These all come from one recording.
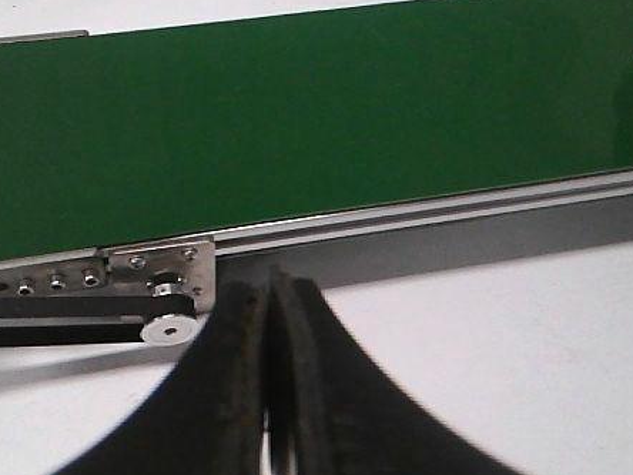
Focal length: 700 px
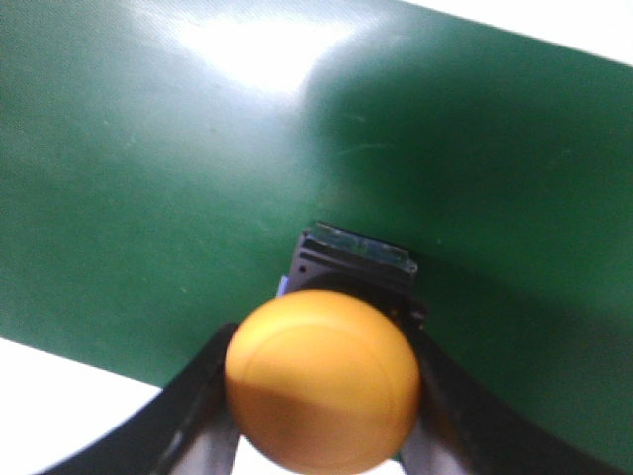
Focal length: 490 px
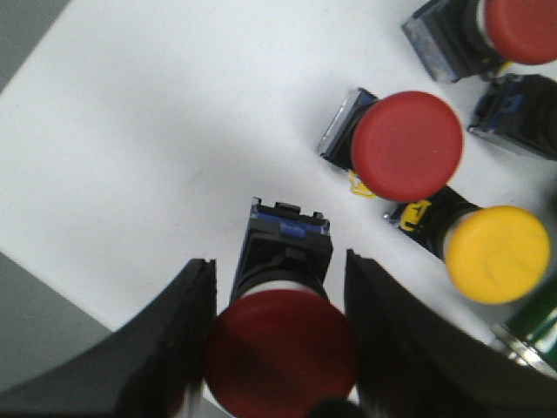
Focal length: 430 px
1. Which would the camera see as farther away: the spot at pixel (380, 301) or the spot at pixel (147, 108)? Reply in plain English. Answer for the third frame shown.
That would be the spot at pixel (147, 108).
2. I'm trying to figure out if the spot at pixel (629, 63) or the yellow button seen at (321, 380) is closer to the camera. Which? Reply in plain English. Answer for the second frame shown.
Pretty sure it's the yellow button seen at (321, 380).
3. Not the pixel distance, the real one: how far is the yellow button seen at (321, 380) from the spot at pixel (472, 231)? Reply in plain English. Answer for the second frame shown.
It comes to 9 centimetres.
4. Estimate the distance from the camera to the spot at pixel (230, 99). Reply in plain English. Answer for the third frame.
The depth is 21 centimetres.
